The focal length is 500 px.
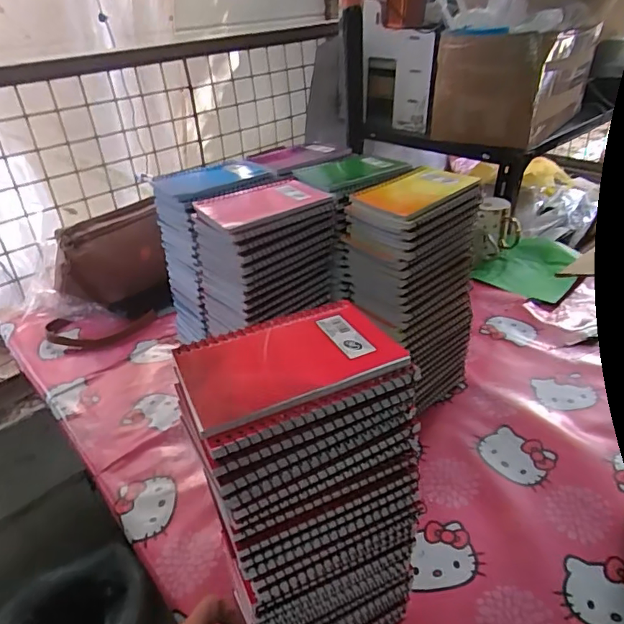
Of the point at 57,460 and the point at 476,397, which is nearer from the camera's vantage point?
the point at 476,397

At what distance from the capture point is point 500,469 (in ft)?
1.899

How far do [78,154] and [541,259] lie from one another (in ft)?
2.922

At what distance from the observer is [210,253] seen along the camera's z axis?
549 millimetres

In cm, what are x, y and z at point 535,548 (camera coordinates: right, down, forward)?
(21.7, 23.1, 49.2)

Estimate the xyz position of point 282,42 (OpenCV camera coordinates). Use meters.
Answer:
(-0.071, -0.640, 1.200)

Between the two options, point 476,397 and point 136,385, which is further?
point 136,385

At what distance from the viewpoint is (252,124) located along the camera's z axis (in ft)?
3.920

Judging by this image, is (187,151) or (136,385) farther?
(187,151)

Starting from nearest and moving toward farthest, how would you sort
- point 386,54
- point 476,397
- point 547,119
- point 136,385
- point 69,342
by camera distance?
point 476,397, point 136,385, point 69,342, point 547,119, point 386,54

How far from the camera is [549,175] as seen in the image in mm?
1451

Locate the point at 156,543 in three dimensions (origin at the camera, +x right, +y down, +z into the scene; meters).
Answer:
(-0.161, 0.240, 0.523)

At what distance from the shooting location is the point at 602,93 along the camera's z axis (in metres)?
1.261

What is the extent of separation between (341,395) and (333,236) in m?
0.330

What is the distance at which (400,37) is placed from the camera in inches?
44.39

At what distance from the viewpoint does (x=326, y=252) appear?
597 millimetres

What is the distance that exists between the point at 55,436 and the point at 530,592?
36.81 inches

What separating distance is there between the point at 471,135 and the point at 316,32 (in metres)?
0.457

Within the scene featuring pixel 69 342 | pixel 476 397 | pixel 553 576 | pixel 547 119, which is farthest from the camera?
pixel 547 119

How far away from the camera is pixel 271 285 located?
55.3 cm

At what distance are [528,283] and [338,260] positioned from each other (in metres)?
0.434

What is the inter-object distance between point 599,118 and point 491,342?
30.64 inches

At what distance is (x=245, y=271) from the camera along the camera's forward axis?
1.692ft
